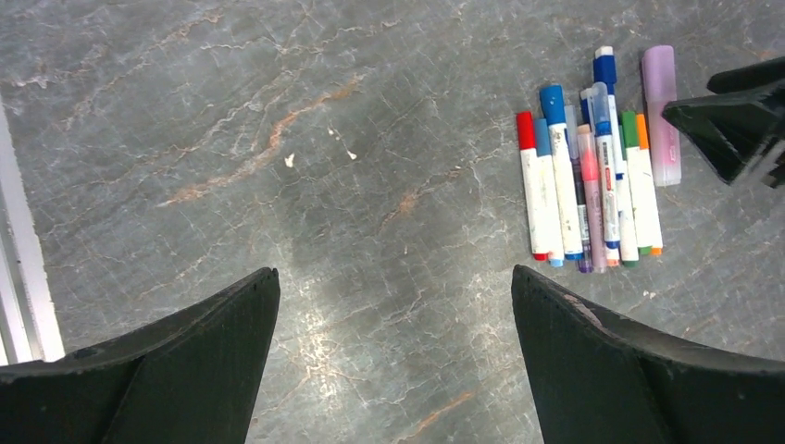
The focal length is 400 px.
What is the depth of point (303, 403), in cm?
31.2
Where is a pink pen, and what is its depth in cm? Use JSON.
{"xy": [590, 170], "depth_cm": 32.4}
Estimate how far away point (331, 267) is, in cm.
31.2
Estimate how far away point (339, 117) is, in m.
0.31
